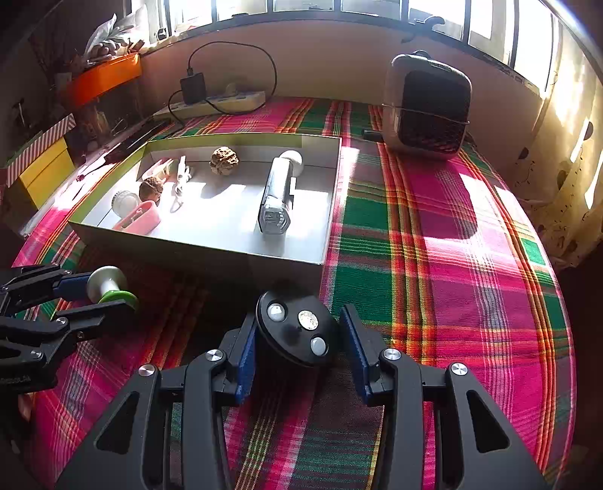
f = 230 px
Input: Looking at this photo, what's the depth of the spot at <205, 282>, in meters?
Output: 0.143 m.
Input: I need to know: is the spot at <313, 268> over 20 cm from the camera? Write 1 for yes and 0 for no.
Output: 0
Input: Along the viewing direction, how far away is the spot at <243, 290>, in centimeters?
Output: 13.9 cm.
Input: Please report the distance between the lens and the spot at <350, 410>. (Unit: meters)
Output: 0.095 m.
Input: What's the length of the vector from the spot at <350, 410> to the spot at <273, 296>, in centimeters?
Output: 7.1 cm.
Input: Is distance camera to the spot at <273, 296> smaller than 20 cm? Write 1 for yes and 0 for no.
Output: 1
